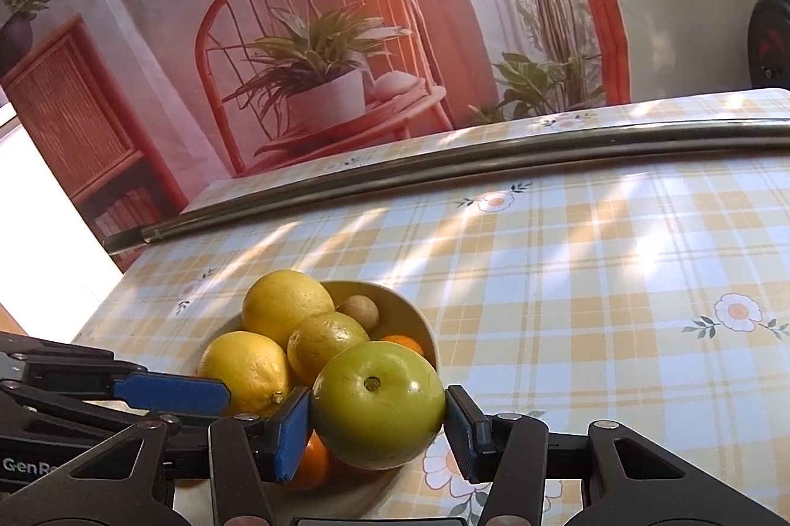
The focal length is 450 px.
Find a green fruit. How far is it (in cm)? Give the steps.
Pixel: (377, 412)
Edges: (325, 444), (430, 365)
Span in the image = sqrt((430 - 325)^2 + (444 - 365)^2) = 131 px
True span: about 4.0 cm
Distance = focal length * true span / span in the image = 450 * 4.0 / 131 = 13.7 cm
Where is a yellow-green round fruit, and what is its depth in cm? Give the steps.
Pixel: (321, 337)
Edges: (291, 365), (352, 318)
Span in the image = sqrt((352 - 291)^2 + (365 - 318)^2) = 77 px
True span: about 4.3 cm
Distance = focal length * true span / span in the image = 450 * 4.3 / 77 = 25.1 cm
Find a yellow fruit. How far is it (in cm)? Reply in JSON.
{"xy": [281, 299], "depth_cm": 27.0}
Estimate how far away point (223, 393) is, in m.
0.212
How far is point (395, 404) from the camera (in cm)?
12.6
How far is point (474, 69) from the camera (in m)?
0.783
